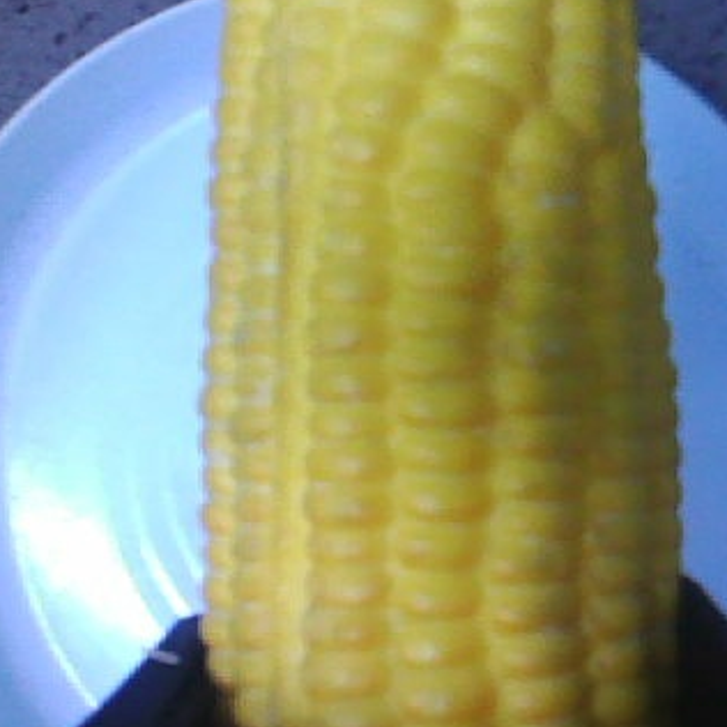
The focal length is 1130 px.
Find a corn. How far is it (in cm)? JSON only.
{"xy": [442, 491], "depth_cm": 8.4}
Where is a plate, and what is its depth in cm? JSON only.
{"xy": [37, 433], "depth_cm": 23.0}
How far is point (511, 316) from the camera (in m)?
0.087
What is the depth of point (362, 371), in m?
0.086
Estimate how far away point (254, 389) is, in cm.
9.1
